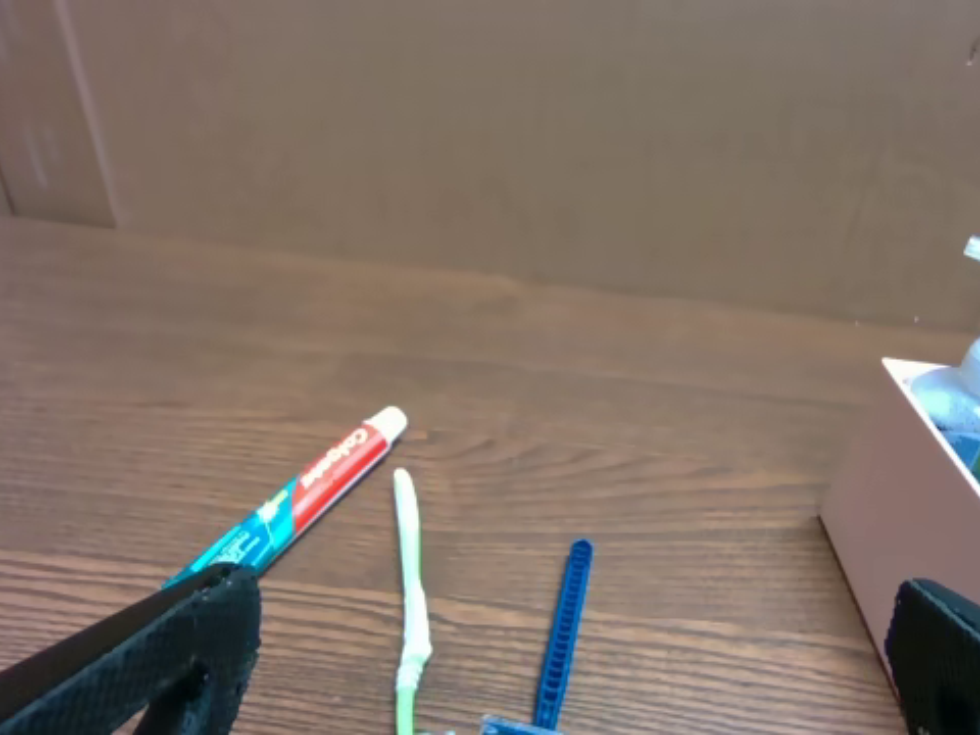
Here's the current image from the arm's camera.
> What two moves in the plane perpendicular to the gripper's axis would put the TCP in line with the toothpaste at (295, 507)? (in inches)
5.2 in to the left, 4.9 in down
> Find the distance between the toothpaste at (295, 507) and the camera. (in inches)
about 12.3 in
